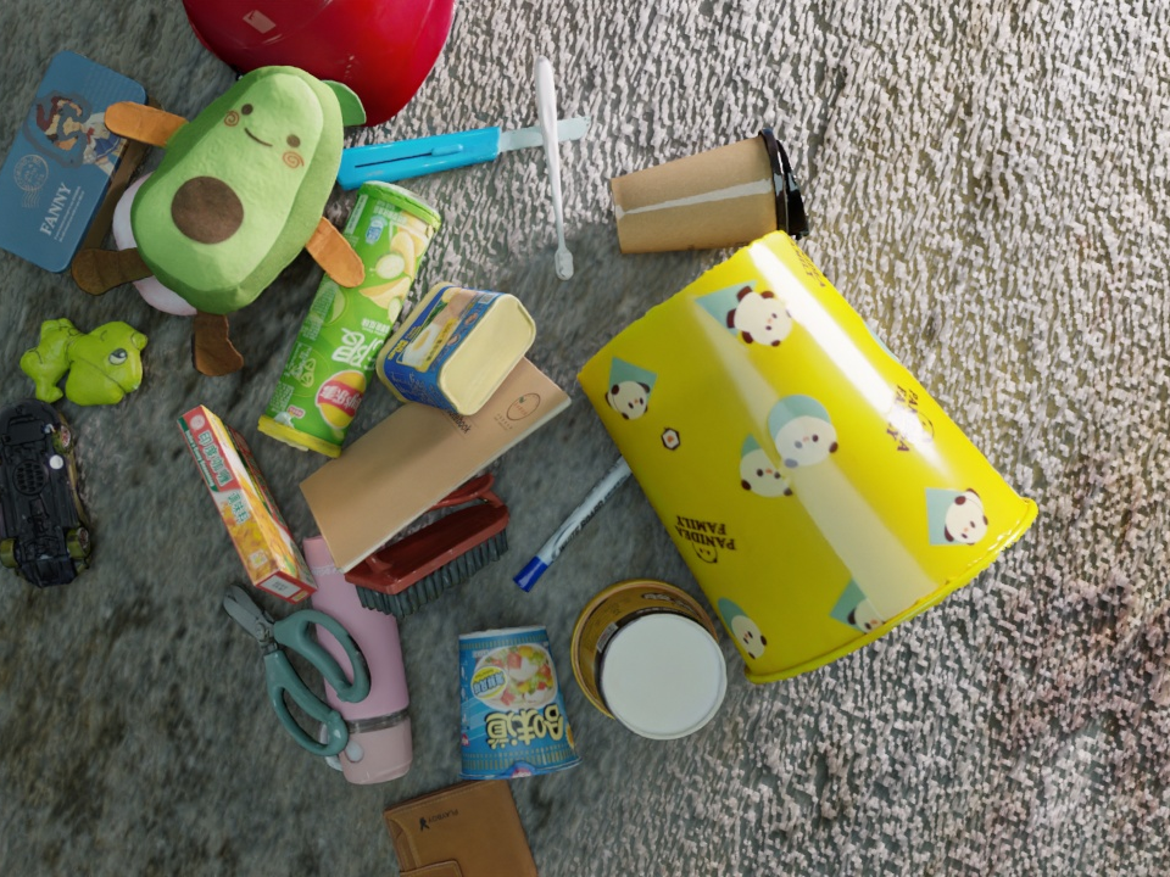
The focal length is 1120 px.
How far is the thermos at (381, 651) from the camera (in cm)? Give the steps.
Edges: (322, 537), (349, 782)
Actual span parallel to the image plane ≈ 20.0 cm
Apparent span = √((349 - 322)² + (782 - 537)²) = 246 px
Depth = focal length × actual span / apparent span = 1120 × 20.0 / 246 = 91.1 cm
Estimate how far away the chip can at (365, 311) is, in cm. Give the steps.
Edges: (406, 190), (295, 448)
Actual span parallel to the image plane ≈ 22.5 cm
Apparent span = √((406 - 295)² + (448 - 190)²) = 281 px
Depth = focal length × actual span / apparent span = 1120 × 22.5 / 281 = 89.7 cm
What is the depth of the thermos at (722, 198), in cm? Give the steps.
Edges: (614, 213), (797, 184)
Actual span parallel to the image plane ≈ 14.5 cm
Apparent span = √((797 - 614)² + (213 - 184)²) = 185 px
Depth = focal length × actual span / apparent span = 1120 × 14.5 / 185 = 87.8 cm
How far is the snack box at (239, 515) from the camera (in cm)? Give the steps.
Edges: (195, 406), (294, 603)
Actual span parallel to the image plane ≈ 17.2 cm
Apparent span = √((294 - 195)² + (603 - 406)²) = 220 px
Depth = focal length × actual span / apparent span = 1120 × 17.2 / 220 = 87.6 cm
